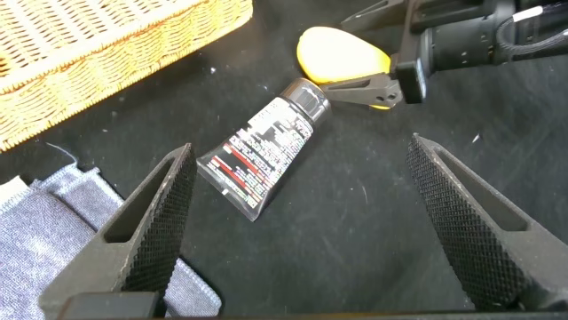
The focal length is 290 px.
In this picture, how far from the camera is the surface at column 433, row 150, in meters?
About 0.107m
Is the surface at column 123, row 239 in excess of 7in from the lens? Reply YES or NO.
NO
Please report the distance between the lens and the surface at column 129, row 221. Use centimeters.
About 8.0cm
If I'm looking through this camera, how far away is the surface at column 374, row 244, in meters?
About 0.276m
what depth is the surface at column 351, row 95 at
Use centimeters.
About 27.0cm
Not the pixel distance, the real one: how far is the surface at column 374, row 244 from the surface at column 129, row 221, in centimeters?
About 24.6cm
